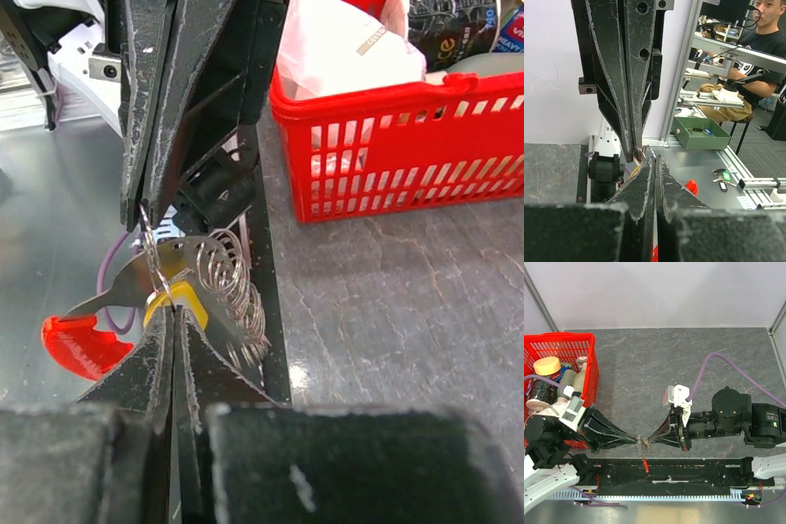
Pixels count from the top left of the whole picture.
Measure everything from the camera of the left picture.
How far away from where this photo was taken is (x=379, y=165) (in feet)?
1.682

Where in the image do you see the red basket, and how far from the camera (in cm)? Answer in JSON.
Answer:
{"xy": [473, 120], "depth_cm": 46.1}

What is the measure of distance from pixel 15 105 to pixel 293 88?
53.1 cm

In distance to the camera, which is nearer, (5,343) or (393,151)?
(393,151)

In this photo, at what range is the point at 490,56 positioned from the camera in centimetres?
58.8

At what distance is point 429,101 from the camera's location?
16.35 inches

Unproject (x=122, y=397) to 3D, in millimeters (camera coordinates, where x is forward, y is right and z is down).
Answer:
(79, -24, 24)

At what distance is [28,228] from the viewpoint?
63.1cm

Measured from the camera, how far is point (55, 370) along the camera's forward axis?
1.760 feet

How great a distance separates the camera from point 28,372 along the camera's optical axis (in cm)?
53.5

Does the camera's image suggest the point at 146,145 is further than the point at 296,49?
No

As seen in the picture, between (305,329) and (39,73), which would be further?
(39,73)

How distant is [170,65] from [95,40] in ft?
1.264

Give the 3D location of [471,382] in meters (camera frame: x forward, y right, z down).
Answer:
(0.533, 0.215, 0.126)

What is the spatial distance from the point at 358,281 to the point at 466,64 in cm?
28.2

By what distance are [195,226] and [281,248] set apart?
0.154 meters

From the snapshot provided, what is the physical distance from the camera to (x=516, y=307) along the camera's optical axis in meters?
0.571

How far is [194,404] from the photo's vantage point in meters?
0.077
